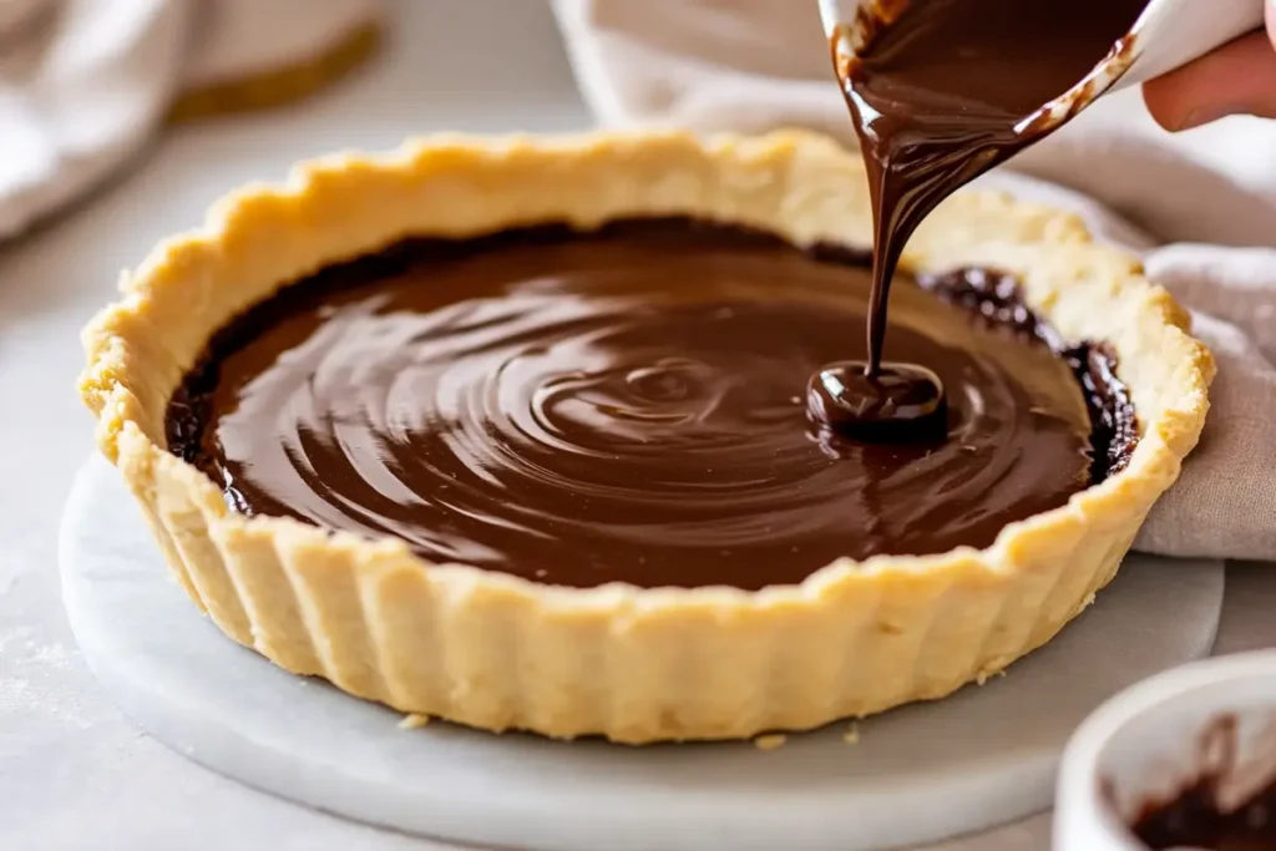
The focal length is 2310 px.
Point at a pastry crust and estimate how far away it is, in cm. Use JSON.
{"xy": [624, 629], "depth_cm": 46.0}
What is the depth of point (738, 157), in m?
0.665
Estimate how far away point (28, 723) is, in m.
0.504
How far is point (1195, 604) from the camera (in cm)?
53.3
